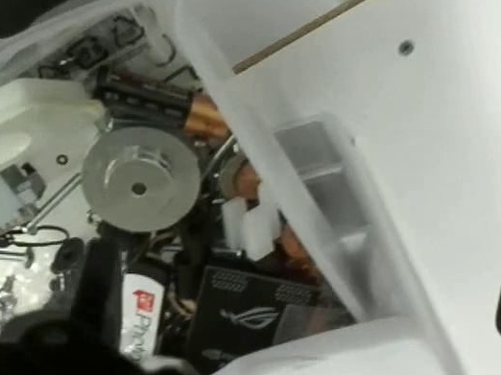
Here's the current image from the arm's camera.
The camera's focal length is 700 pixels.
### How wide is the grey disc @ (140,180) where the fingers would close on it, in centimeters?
Just about 4.2cm.

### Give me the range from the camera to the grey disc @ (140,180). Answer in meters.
Depth: 0.251m.

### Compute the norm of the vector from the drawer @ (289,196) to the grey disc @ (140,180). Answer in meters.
Around 0.056m.

